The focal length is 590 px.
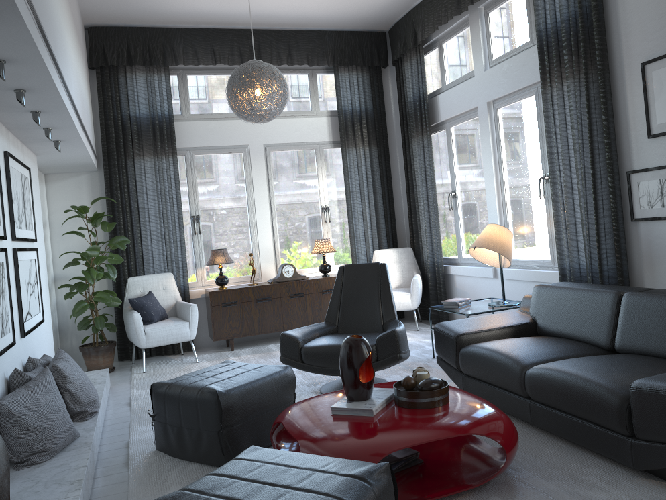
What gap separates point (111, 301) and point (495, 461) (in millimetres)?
3651

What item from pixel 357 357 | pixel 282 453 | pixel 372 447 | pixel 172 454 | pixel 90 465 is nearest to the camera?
pixel 282 453

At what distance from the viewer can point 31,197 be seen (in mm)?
4164

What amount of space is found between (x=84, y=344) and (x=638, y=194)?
470cm

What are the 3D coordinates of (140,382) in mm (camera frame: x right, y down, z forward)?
(-1558, 1073, 4860)

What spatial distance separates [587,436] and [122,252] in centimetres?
458

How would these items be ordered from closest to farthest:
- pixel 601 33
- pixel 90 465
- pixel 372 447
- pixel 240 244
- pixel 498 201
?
pixel 372 447 < pixel 90 465 < pixel 601 33 < pixel 498 201 < pixel 240 244

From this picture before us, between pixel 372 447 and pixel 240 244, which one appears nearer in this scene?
pixel 372 447

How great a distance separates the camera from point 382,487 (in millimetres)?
1745

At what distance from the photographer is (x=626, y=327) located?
304cm

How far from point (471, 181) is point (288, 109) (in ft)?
7.21

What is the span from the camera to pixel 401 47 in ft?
20.6

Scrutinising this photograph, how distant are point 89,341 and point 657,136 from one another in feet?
17.0

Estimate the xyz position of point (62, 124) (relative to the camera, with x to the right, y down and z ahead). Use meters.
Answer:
(-1.66, -0.77, 3.62)

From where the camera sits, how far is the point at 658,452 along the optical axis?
2.22 meters

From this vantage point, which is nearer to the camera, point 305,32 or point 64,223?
point 64,223

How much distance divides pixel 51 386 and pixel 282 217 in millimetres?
3733

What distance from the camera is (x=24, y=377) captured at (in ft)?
9.96

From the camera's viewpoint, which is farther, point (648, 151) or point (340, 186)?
point (340, 186)

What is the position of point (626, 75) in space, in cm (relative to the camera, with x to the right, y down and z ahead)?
(187, -111, 374)

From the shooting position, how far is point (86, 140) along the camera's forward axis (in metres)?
4.54

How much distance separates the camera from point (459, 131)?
19.1 feet

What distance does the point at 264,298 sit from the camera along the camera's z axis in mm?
5911
